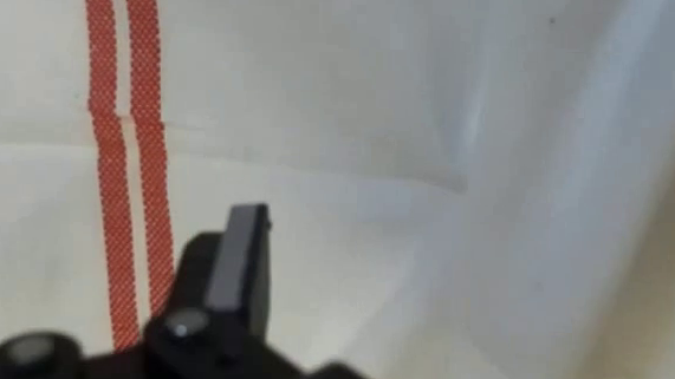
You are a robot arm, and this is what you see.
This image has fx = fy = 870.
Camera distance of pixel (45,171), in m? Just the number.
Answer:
0.290
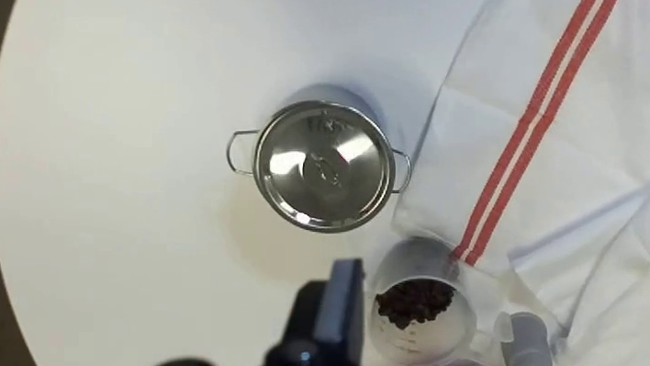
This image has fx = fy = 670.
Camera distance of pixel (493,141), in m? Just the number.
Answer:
0.535
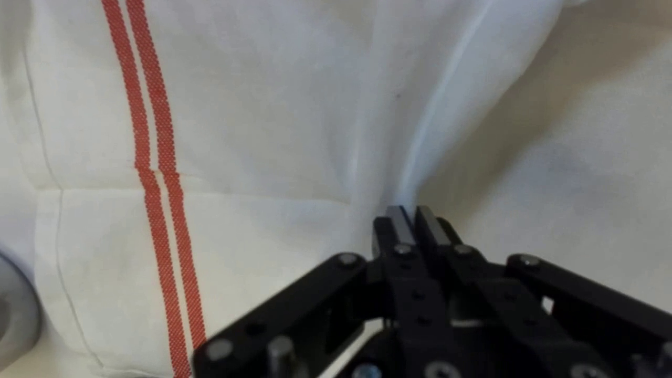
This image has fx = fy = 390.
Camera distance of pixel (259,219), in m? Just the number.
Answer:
0.214
